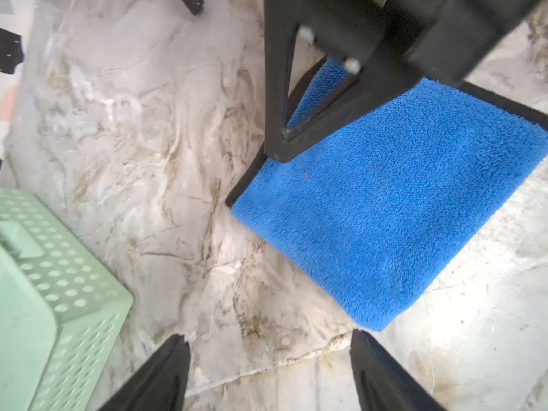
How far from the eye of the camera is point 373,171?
0.160m

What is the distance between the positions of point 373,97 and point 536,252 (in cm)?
15.5

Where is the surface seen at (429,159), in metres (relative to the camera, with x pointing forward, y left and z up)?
(0.150, -0.099, 0.027)

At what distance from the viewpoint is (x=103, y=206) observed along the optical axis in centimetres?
26.7

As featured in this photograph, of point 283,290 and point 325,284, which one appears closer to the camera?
point 325,284

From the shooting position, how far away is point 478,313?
6.14 inches

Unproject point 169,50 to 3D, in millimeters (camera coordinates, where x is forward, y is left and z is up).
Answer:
(245, 110, 152)

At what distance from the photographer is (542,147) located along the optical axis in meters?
0.129

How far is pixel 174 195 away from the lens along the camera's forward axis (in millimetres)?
237

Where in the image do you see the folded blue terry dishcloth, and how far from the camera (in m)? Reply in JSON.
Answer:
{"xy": [390, 199], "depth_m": 0.156}

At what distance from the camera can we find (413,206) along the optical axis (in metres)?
0.152

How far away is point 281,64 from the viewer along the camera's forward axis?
0.315 ft

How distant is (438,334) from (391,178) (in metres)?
0.109

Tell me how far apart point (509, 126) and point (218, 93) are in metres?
0.218

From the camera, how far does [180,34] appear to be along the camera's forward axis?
0.791 feet

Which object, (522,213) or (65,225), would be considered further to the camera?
(65,225)

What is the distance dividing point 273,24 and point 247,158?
0.130m
